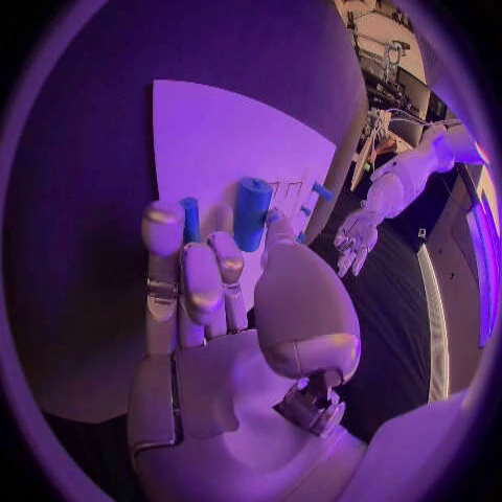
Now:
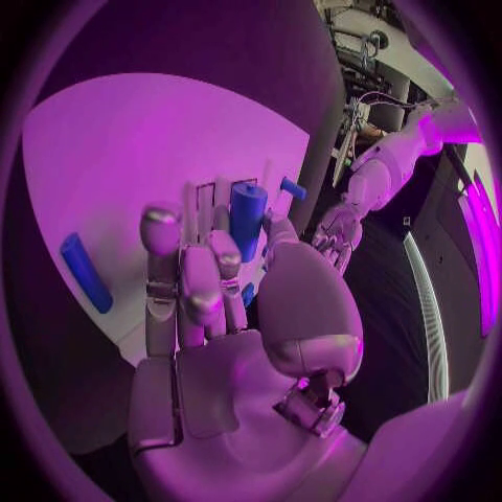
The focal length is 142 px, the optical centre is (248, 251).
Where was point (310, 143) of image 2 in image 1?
[335, 153]
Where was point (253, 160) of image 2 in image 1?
[296, 166]
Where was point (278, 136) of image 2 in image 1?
[314, 147]
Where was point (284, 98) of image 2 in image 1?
[321, 117]
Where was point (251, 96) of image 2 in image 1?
[300, 117]
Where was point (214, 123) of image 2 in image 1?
[278, 137]
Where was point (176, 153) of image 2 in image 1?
[254, 155]
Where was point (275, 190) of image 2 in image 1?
[307, 191]
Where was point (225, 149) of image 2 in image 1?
[281, 156]
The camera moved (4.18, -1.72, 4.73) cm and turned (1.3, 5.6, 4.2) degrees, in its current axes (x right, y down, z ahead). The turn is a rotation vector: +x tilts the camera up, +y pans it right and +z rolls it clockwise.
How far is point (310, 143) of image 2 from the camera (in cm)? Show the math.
In image 1: (335, 153)
Lens distortion: too large to triangulate
Depth: about 28.6 cm
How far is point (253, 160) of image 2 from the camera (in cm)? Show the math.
In image 1: (296, 166)
Lens distortion: too large to triangulate
Depth: about 16.2 cm
